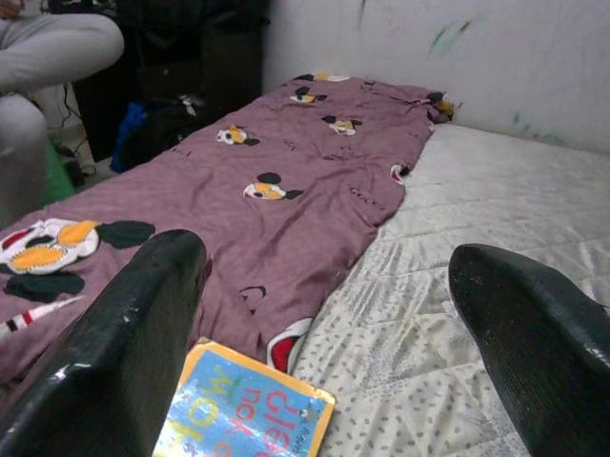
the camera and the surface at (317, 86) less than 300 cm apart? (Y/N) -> Y
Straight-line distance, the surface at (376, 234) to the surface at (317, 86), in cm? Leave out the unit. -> 82.7
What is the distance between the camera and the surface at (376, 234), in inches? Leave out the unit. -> 30.5
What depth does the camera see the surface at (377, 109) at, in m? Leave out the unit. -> 1.299
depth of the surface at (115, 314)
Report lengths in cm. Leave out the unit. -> 6.2
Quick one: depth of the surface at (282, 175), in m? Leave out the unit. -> 0.926
